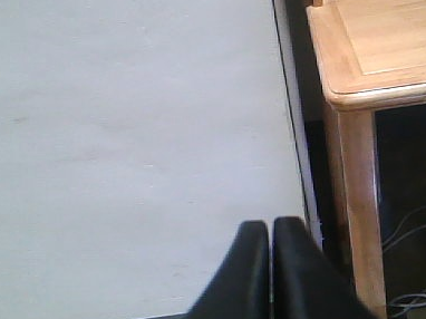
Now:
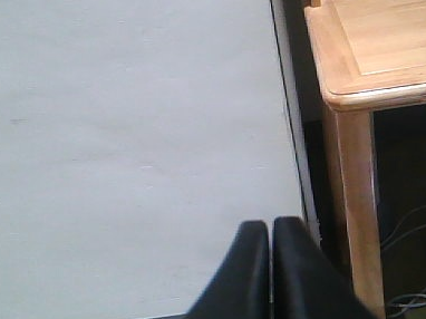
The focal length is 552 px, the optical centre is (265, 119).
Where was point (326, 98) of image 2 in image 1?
[328, 98]
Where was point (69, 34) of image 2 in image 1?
[71, 33]
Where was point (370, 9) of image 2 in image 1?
[372, 9]
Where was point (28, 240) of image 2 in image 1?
[30, 239]
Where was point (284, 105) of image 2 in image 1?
[286, 105]
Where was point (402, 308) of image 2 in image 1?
[403, 308]
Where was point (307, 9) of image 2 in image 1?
[309, 9]
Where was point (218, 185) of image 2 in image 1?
[219, 185]
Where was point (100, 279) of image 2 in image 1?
[102, 278]
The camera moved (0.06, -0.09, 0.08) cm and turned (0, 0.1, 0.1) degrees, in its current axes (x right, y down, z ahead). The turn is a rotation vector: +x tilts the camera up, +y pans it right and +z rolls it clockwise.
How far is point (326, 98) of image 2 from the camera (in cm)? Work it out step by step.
Match in image 1: (328, 98)
Lens distortion: small
Corrected for the turn = (328, 98) rotated by (0, -0.1, -0.1) degrees = (327, 98)
Shift in x = 327 − 326 = 1 px, too small to triangulate
Depth by eye ≈ 58.3 cm
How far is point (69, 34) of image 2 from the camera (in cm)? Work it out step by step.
Match in image 1: (71, 33)
Lens distortion: small
Corrected for the turn = (71, 33) rotated by (0, -0.1, -0.1) degrees = (70, 33)
Shift in x = 70 − 69 = 1 px, too small to triangulate
Depth by eye ≈ 86.2 cm
